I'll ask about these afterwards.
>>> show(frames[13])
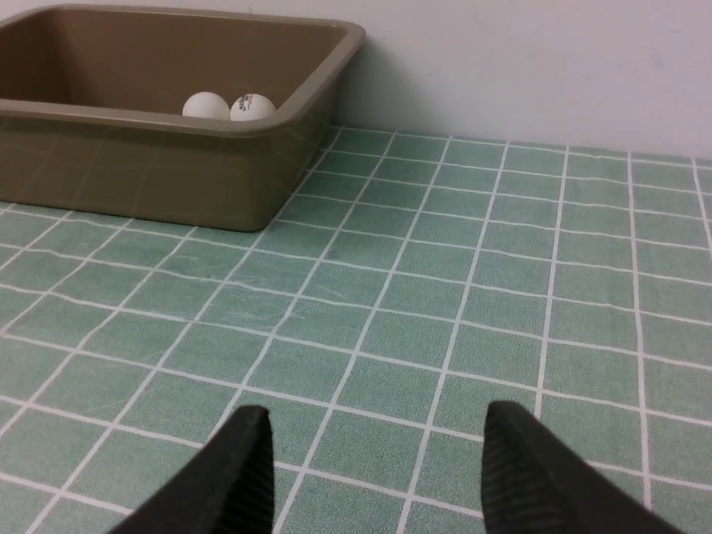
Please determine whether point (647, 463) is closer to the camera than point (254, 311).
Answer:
Yes
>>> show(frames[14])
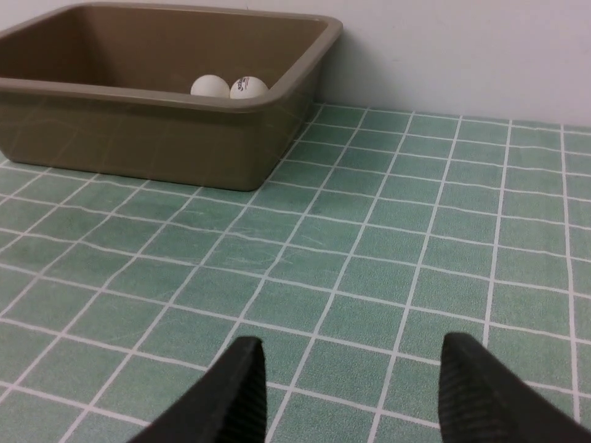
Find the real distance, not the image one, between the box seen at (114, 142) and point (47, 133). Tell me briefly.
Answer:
Best guess: 65 millimeters.
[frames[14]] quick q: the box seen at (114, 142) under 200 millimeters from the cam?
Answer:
No
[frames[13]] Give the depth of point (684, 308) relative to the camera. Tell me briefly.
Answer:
Estimated at 395 millimeters.
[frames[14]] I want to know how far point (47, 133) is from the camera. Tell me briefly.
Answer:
Somewhere near 487 millimeters.
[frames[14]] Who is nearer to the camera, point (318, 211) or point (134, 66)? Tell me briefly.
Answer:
Closer: point (318, 211)
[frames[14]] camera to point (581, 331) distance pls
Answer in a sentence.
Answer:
It's roughly 323 millimeters from the lens.
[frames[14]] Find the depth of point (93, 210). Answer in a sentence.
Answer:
It's about 458 millimeters away.
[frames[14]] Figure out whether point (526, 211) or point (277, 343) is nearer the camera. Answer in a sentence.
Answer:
That would be point (277, 343).
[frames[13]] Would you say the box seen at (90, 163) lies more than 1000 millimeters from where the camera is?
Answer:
No
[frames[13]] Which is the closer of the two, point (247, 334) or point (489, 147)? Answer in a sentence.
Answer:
I'd say point (247, 334).
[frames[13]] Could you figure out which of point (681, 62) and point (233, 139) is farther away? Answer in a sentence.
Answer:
The more distant is point (681, 62).
